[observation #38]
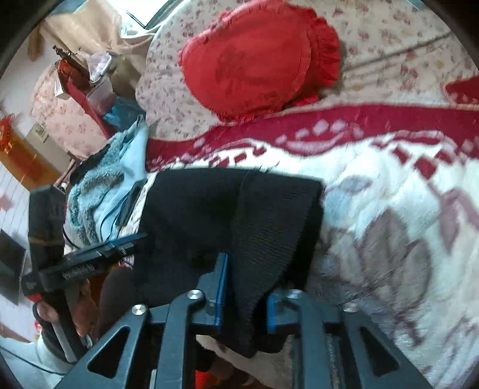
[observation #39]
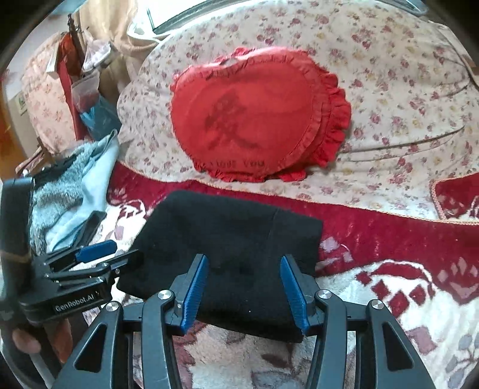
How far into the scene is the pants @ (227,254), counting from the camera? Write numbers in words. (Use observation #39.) nineteen centimetres
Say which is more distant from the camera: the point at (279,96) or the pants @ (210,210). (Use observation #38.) the point at (279,96)
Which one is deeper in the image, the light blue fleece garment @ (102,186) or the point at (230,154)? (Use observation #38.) the light blue fleece garment @ (102,186)
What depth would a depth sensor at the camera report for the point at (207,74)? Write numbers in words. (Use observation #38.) thirty-six centimetres
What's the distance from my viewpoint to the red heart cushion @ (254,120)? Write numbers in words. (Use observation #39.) thirty-two centimetres
